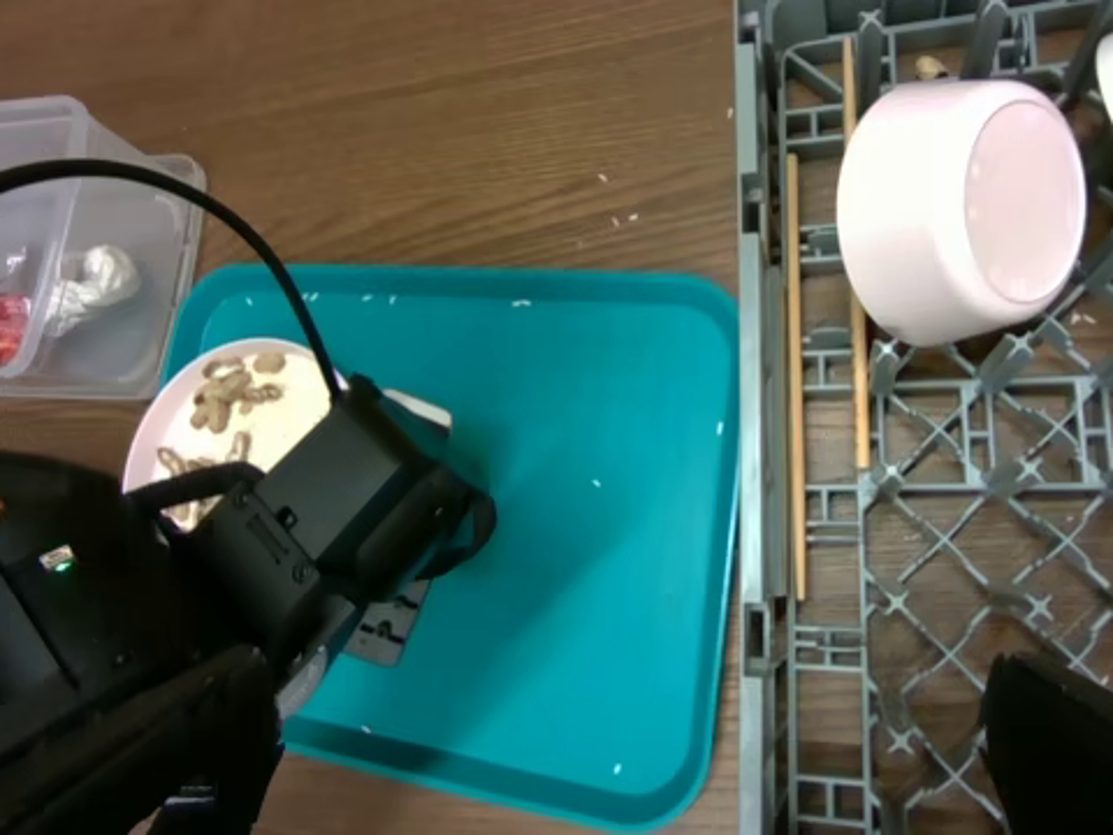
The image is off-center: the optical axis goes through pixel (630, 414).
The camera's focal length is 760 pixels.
Identify the white cup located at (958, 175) and give its position relative to the camera as x, y, z in centimeters, using the axes x right, y down, z forward. (12.5, -9.1, 28.5)
